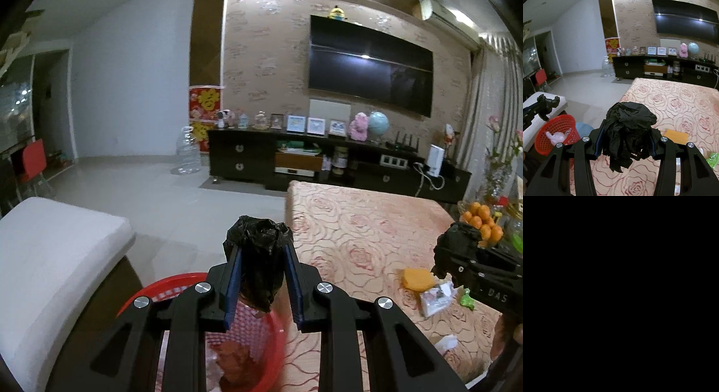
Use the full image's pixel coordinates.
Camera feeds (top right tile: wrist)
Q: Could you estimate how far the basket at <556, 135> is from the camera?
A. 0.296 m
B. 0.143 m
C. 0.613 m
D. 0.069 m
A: A
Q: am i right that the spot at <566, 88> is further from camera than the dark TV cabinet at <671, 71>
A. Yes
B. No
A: A
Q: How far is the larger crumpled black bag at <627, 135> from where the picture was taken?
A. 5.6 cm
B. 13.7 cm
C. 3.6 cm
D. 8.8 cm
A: D
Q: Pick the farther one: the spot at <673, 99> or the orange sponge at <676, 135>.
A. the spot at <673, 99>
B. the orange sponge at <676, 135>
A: A
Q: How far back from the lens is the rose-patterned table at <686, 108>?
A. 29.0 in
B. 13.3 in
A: B
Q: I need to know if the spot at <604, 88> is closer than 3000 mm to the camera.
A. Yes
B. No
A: A
